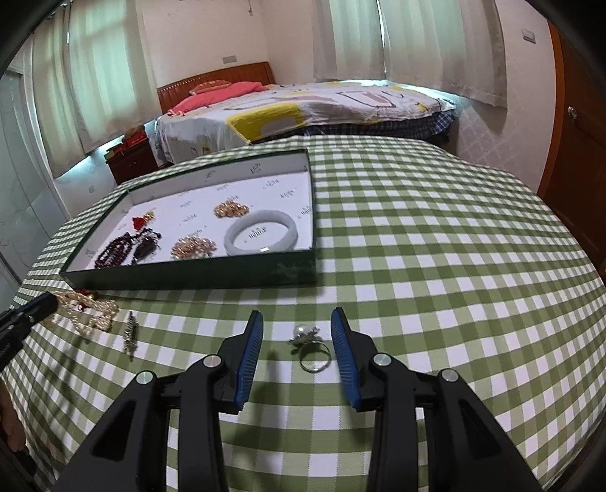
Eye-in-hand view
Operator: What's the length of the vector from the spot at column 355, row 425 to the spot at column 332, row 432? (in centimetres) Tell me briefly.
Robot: Somewhere around 1.3 centimeters.
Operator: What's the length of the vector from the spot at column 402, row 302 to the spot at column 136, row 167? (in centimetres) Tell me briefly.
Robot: Somewhere around 235.8 centimeters.
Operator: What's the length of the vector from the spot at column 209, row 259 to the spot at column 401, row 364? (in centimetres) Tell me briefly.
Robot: Somewhere around 13.5 centimeters.
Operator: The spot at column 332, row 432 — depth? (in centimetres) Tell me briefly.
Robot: The camera is 9.9 centimeters from the spot at column 332, row 432.
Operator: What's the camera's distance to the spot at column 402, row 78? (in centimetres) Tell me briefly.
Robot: Approximately 111.7 centimeters.
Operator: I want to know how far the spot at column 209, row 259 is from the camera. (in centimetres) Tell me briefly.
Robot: About 15.5 centimeters from the camera.
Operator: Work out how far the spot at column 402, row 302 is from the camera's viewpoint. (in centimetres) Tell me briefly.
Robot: I'd estimate 15.2 centimeters.
